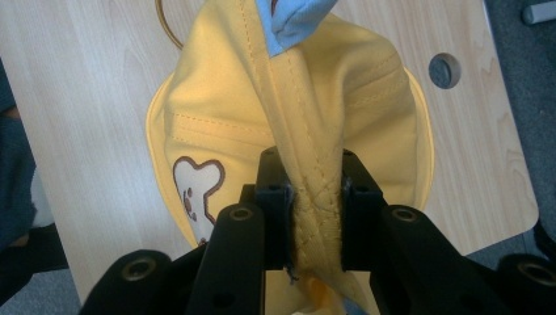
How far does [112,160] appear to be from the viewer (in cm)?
32.3

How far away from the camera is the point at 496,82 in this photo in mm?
400

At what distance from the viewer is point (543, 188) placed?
1.131m

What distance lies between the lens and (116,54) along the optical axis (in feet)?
1.062

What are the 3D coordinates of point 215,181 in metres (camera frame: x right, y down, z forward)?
(-0.027, 0.011, 0.123)

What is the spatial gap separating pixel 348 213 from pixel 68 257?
0.359 m

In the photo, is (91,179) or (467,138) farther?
(467,138)

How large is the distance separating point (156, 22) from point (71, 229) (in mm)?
253

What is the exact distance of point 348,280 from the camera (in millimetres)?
87

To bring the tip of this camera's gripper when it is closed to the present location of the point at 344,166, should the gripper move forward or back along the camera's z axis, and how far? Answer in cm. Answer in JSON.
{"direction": "back", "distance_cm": 1.9}

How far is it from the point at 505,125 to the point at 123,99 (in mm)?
507

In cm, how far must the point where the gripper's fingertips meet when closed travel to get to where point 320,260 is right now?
3.6

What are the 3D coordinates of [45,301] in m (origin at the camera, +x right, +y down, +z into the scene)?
(-0.696, 0.431, 0.849)

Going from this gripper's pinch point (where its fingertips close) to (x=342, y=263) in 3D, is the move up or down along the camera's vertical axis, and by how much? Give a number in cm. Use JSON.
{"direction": "down", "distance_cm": 2.5}

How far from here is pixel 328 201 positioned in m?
0.084

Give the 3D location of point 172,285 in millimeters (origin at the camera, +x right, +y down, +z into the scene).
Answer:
(-23, 28, 61)

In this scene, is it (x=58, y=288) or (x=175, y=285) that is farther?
(x=58, y=288)

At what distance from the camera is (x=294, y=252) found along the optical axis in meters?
0.087

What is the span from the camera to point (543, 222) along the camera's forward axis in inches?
44.55

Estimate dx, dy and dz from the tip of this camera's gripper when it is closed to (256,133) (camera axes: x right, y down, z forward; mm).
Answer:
(-18, -17, 13)

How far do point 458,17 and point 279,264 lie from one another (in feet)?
1.493

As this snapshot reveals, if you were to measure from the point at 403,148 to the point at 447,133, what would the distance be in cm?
27.2

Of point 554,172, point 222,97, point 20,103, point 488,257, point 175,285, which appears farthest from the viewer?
point 554,172

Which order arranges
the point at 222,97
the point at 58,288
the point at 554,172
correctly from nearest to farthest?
the point at 222,97
the point at 58,288
the point at 554,172

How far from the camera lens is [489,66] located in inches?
15.70

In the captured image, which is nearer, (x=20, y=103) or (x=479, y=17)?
(x=20, y=103)

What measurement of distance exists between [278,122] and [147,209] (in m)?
0.297
